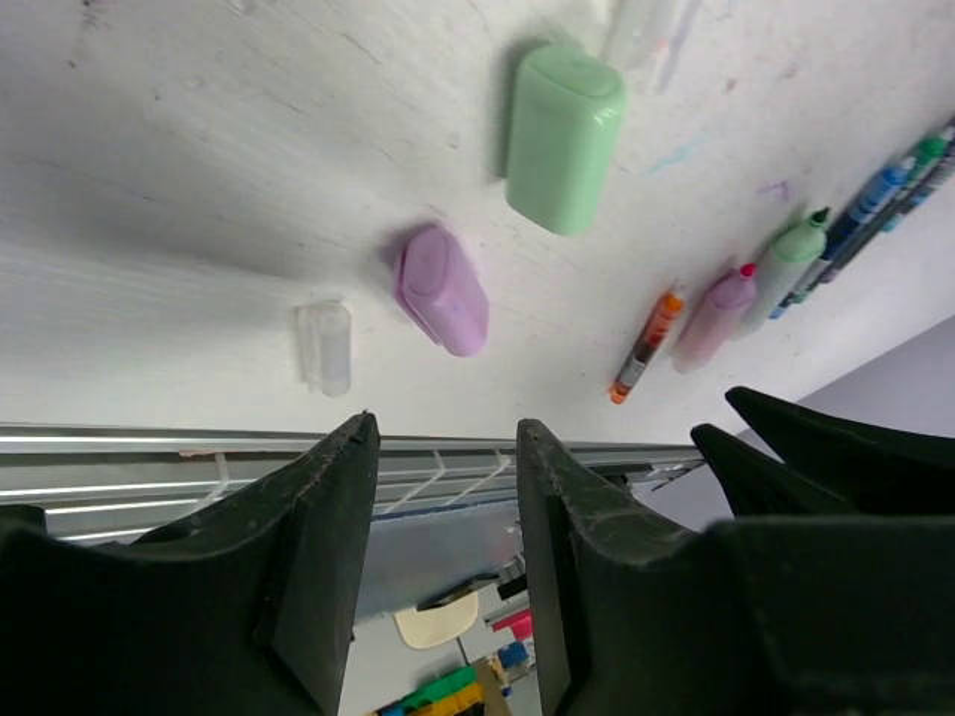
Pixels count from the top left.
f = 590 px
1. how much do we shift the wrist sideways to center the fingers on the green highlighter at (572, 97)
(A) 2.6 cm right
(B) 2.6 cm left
A
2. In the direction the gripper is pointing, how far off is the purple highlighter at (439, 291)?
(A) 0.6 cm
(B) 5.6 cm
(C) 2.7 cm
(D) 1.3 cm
C
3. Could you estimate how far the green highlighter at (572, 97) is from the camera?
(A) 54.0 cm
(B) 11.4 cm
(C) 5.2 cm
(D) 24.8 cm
B
